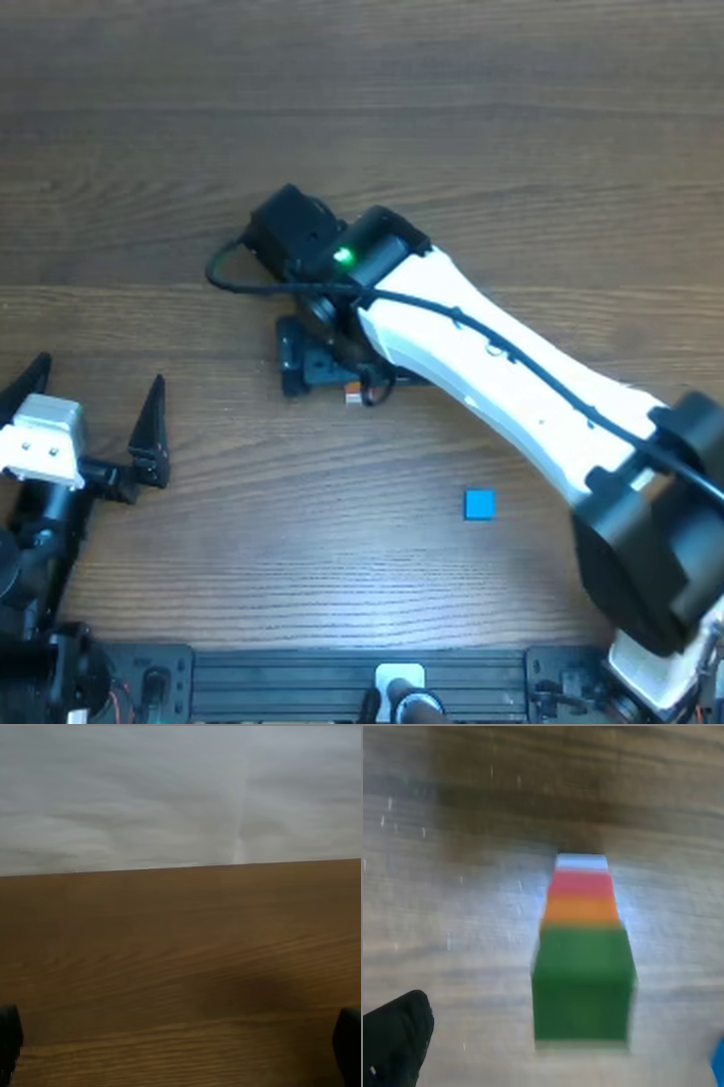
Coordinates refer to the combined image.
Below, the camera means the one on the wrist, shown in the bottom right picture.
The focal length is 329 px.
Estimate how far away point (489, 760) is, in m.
0.154
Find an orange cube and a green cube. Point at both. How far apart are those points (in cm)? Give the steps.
Orange cube: at (580, 910), depth ≈ 10.8 cm
Green cube: at (583, 982), depth ≈ 8.1 cm
Difference across the image ≈ 1.8 cm
Depth difference = 10.8 - 8.1 = 2.7 cm
Straight-line distance = √(difference across the image² + depth difference²) = √(1.8² + 2.7²) = 3.2 cm
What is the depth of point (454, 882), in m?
0.179
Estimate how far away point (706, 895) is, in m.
0.183
